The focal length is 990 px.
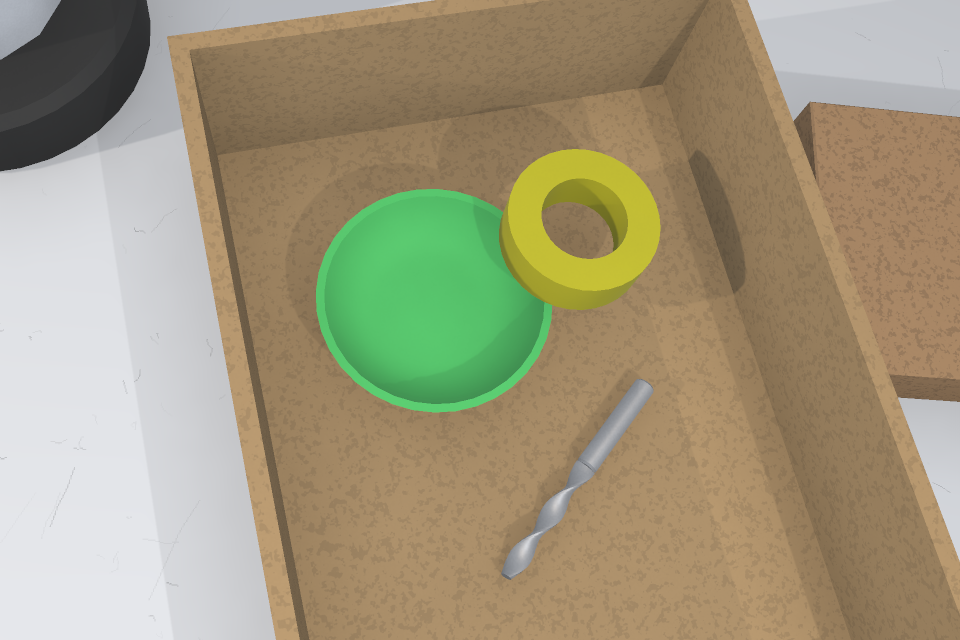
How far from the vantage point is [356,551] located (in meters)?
0.35

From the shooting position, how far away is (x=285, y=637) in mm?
267

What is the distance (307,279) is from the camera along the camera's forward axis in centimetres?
37.5

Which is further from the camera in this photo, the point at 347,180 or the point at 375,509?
the point at 347,180

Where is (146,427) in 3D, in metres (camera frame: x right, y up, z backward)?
(-0.119, -0.038, -0.354)

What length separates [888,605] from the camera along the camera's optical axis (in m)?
0.33

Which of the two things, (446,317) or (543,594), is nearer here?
(543,594)

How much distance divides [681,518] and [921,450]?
104 mm

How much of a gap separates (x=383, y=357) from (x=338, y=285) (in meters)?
0.03

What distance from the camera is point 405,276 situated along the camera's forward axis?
1.235 ft

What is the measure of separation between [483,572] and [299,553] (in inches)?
2.55

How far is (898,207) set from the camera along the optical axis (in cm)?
38.5

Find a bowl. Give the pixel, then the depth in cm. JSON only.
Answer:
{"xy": [428, 303], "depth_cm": 37.4}

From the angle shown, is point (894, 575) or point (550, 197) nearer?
point (894, 575)

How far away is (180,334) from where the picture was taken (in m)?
0.37

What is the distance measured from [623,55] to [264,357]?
18.2 centimetres

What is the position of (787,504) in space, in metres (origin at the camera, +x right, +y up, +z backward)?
(0.115, -0.069, -0.371)

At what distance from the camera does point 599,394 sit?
37.5 cm
